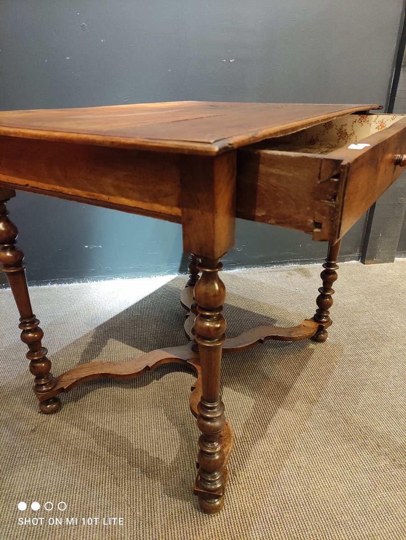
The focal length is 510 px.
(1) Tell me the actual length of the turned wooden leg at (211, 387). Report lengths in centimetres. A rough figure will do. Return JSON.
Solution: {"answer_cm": 51}
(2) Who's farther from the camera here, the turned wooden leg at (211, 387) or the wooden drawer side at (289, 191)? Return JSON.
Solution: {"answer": "turned wooden leg"}
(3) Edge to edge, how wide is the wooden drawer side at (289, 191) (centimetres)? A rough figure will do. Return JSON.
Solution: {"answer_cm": 12}
